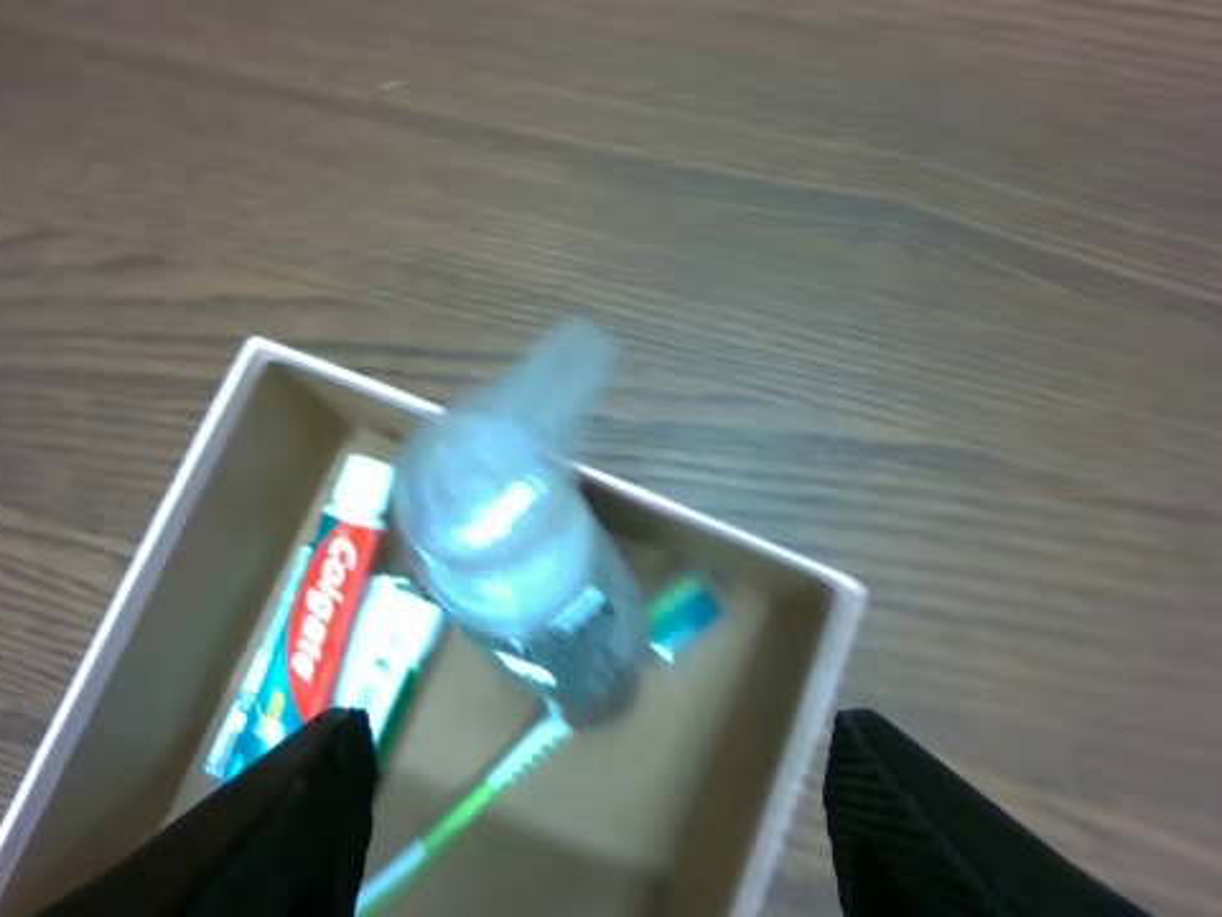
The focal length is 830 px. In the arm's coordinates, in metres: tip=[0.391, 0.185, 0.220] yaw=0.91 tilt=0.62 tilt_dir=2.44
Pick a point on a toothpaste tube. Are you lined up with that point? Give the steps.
Toothpaste tube: at (291, 678)
Spot straight below the gripper: (575, 678)
Offset right in the image ≈ -0.093 m
Offset up in the image ≈ -0.005 m
Image right, in the arm's axes = (cos(yaw), sin(yaw)) = (cos(0.91), sin(0.91)) = (0.614, 0.790)
Image up, in the arm's axes = (-sin(yaw), cos(yaw)) = (-0.790, 0.614)
Move = offset right * image right + offset up * image up = -0.093 * (0.614, 0.790) + (-0.005) * (-0.790, 0.614) = (-0.053, -0.077) m
Target = tip + move = (0.391, 0.185) + (-0.053, -0.077) = (0.338, 0.108) m
Distance to move = sqrt((-0.053)^2 + (-0.077)^2) = 0.093 m
Lined up (within 0.02 m)? 0.093 >= 0.02, so no
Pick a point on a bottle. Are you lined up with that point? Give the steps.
Bottle: at (528, 576)
Spot straight below the gripper: (575, 678)
Offset right in the image ≈ -0.011 m
Offset up in the image ≈ 0.024 m
Image right, in the arm's axes = (cos(yaw), sin(yaw)) = (cos(0.91), sin(0.91)) = (0.614, 0.790)
Image up, in the arm's axes = (-sin(yaw), cos(yaw)) = (-0.790, 0.614)
Move = offset right * image right + offset up * image up = -0.011 * (0.614, 0.790) + 0.024 * (-0.790, 0.614) = (-0.026, 0.006) m
Target = tip + move = (0.391, 0.185) + (-0.026, 0.006) = (0.365, 0.191) m
Distance to move = sqrt((-0.026)^2 + 0.006^2) = 0.027 m
Lined up (within 0.02 m)? 0.027 >= 0.02, so no
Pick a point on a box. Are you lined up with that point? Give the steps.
Box: at (640, 829)
Spot straight below the gripper: (575, 678)
Offset right in the image ≈ 0.026 m
Offset up in the image ≈ -0.062 m
Image right, in the arm's axes = (cos(yaw), sin(yaw)) = (cos(0.91), sin(0.91)) = (0.614, 0.790)
Image up, in the arm's axes = (-sin(yaw), cos(yaw)) = (-0.790, 0.614)
Move = offset right * image right + offset up * image up = 0.026 * (0.614, 0.790) + (-0.062) * (-0.790, 0.614) = (0.065, -0.018) m
Target = tip + move = (0.391, 0.185) + (0.065, -0.018) = (0.456, 0.167) m
Distance to move = sqrt(0.065^2 + (-0.018)^2) = 0.067 m
Lined up (within 0.02 m)? 0.067 >= 0.02, so no
